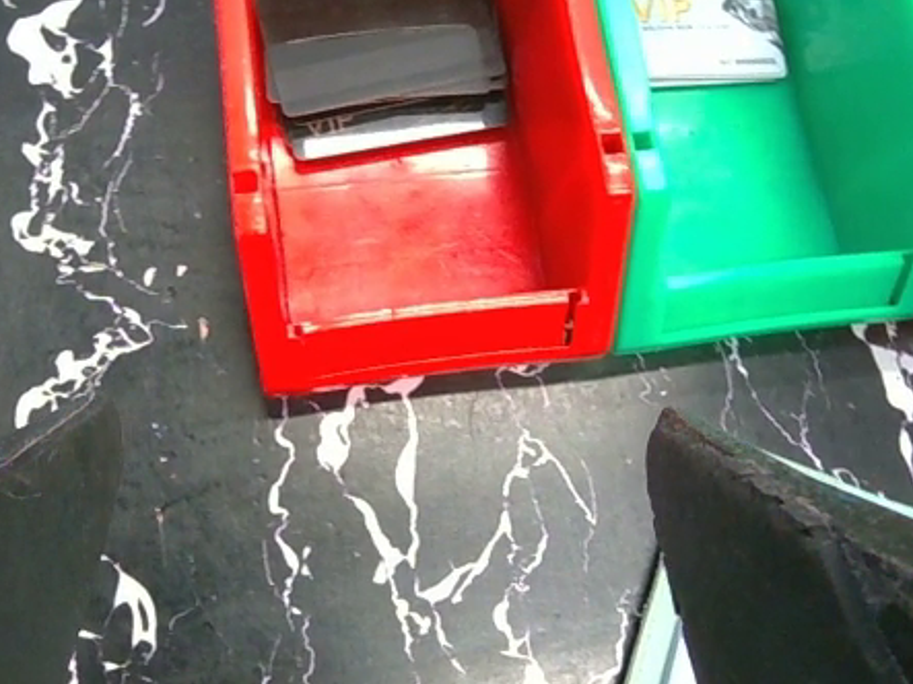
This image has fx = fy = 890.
- approach-axis distance from the gripper tips to the green bin at pixel (810,174): 193 mm.
- lateral gap from the jaws to the green bin at pixel (810,174): Right: 172 mm.
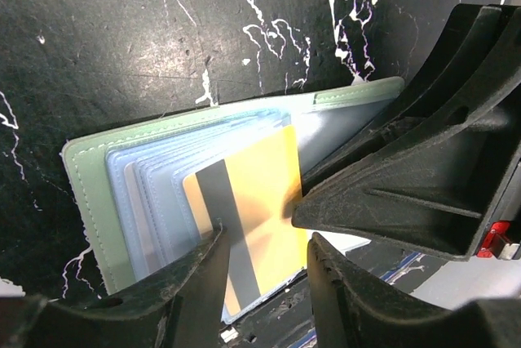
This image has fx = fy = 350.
- approach-axis distance from the gripper tips to the yellow-orange credit card at pixel (244,194): 13 mm.
- lateral gap from the jaws to the yellow-orange credit card at pixel (244,194): Left: 9 mm.
